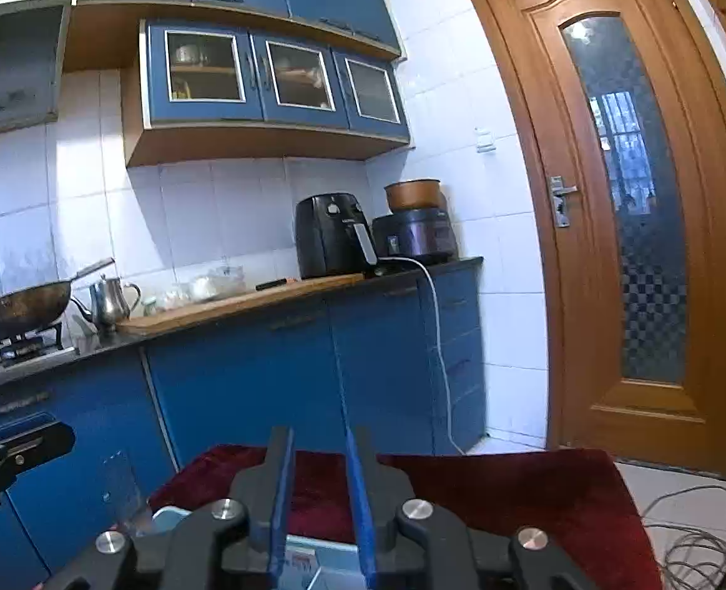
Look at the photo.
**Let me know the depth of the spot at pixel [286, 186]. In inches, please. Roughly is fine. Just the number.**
59

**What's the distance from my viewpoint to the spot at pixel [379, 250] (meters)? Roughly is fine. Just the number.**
1.49

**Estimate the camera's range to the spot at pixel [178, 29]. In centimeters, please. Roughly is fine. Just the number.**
88

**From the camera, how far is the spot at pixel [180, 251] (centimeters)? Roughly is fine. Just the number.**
119

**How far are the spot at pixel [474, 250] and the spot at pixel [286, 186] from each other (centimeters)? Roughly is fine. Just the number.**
80

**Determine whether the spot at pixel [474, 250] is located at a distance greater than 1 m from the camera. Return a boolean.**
true

